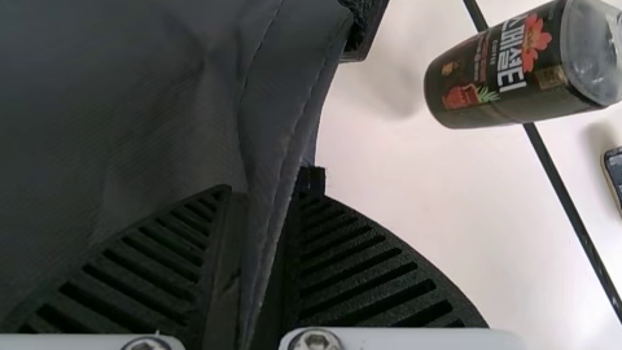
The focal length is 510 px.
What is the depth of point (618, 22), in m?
0.284
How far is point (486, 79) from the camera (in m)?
0.324
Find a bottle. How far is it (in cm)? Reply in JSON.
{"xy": [555, 61], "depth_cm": 28.0}
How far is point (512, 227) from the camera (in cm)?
46.2
